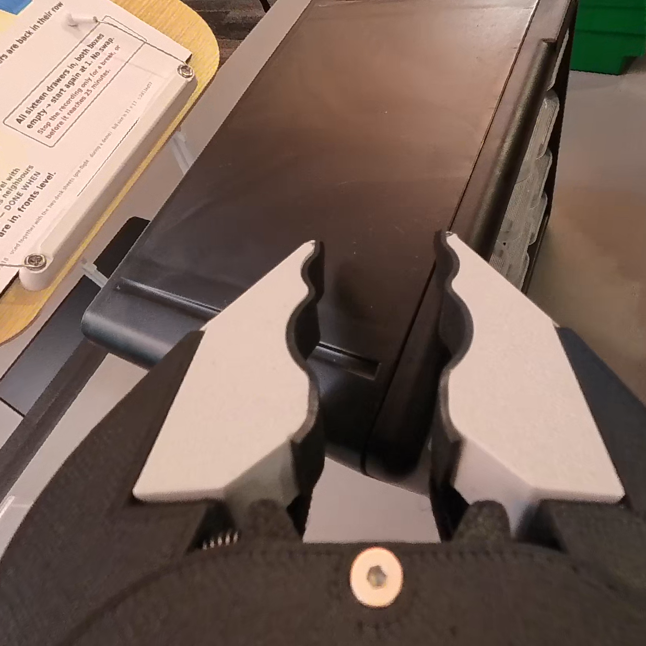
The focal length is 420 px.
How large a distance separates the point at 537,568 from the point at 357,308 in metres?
0.11

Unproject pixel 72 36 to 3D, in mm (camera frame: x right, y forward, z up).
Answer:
(-192, 340, 227)

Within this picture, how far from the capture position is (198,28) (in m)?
0.38

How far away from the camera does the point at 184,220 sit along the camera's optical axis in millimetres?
203

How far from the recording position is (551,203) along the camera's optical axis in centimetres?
34.1

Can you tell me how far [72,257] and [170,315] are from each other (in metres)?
0.19

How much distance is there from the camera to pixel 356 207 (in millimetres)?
168

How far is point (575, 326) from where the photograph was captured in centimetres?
31.7

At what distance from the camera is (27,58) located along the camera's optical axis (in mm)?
328

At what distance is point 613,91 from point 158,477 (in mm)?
535

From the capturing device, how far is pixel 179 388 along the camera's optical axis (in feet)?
0.28

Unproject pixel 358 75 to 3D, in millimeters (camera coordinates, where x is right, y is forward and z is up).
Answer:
(20, 205, 128)

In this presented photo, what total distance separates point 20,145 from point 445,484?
0.37m

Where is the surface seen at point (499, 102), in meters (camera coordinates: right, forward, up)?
(0.077, 0.165, 0.097)

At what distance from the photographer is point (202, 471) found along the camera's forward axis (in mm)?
70

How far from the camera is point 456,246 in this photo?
11.7cm
